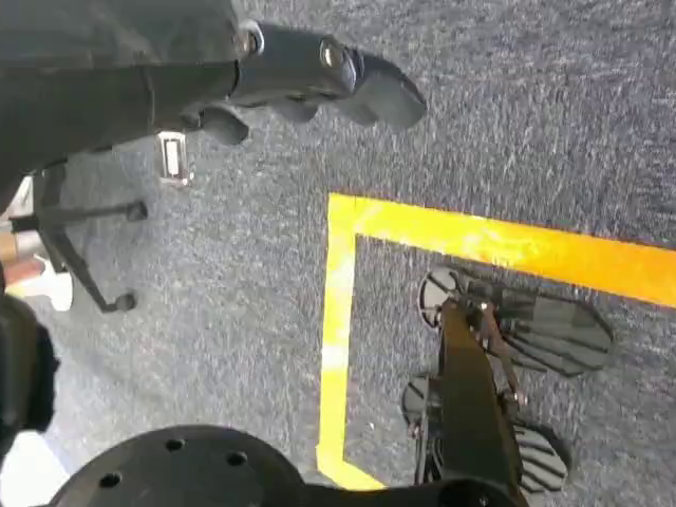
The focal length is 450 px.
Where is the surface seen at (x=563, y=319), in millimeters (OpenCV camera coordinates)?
(258, 76, 535)

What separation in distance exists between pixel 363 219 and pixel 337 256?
7.4cm

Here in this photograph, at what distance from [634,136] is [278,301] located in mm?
530

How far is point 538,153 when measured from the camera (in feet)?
1.717

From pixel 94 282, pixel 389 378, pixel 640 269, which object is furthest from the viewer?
pixel 94 282

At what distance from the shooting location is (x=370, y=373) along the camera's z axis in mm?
695

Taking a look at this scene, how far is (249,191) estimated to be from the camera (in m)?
0.748

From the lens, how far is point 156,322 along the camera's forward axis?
929 millimetres

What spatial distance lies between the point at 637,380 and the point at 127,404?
1010 mm

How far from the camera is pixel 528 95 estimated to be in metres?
0.518

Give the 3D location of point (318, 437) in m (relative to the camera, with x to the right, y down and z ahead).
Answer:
(-0.034, 0.317, 0.774)

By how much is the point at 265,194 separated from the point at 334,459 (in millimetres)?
460

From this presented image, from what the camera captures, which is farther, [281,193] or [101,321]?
[101,321]

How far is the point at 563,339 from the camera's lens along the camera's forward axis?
1.766 ft

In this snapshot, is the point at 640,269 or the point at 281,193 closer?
the point at 640,269

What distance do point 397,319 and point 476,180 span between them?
22.2cm

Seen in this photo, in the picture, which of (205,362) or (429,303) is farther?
(205,362)

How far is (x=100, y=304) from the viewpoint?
3.353 feet

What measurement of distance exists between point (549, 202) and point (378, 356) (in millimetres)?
318

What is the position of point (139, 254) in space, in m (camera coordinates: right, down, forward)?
(-0.415, 0.001, 0.919)

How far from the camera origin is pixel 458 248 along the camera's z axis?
1.929 feet

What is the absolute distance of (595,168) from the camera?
499mm

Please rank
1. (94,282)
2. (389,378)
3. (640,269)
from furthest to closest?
(94,282) → (389,378) → (640,269)
